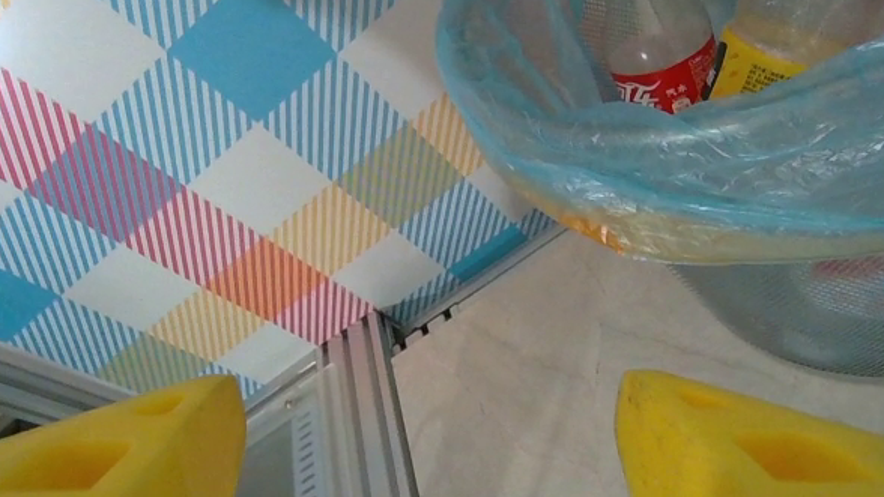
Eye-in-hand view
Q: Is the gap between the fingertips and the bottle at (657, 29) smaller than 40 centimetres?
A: Yes.
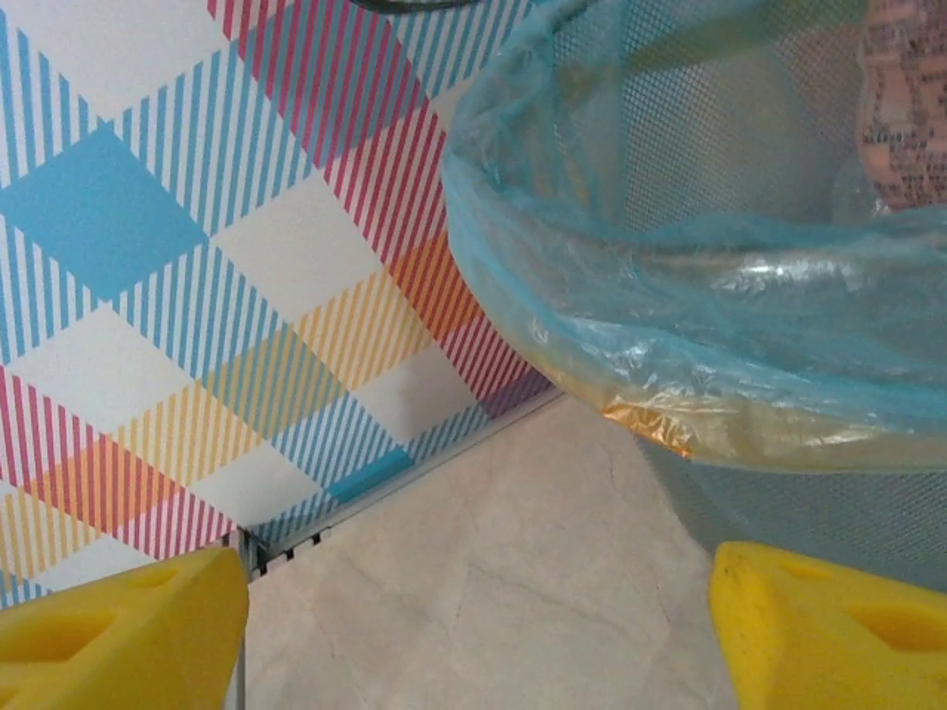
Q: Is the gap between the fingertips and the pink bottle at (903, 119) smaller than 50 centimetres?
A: Yes.
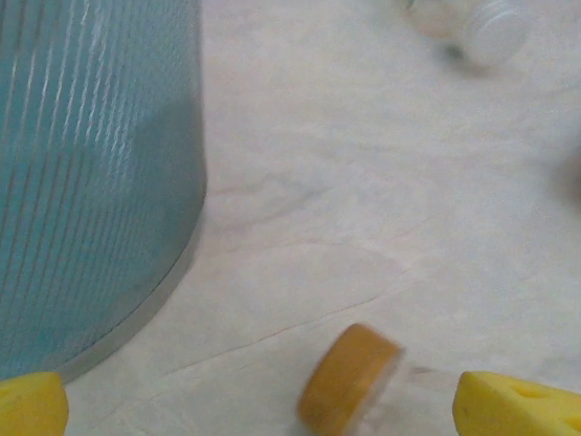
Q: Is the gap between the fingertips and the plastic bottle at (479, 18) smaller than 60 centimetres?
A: Yes.
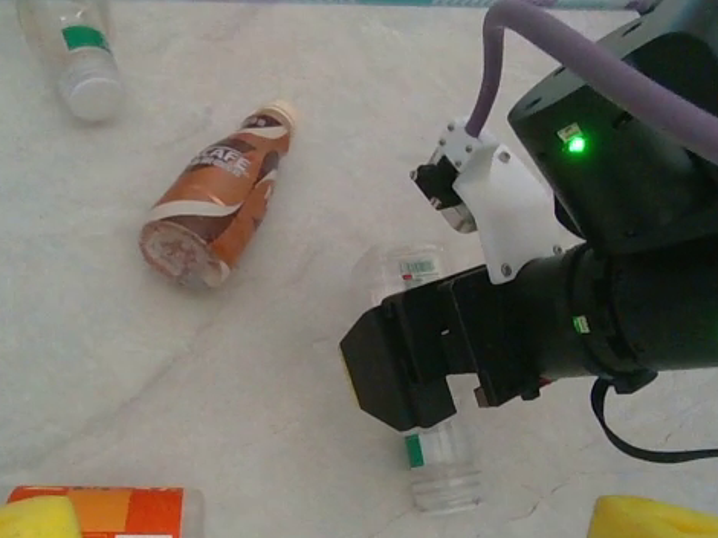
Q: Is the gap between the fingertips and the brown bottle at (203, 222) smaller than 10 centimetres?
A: No.
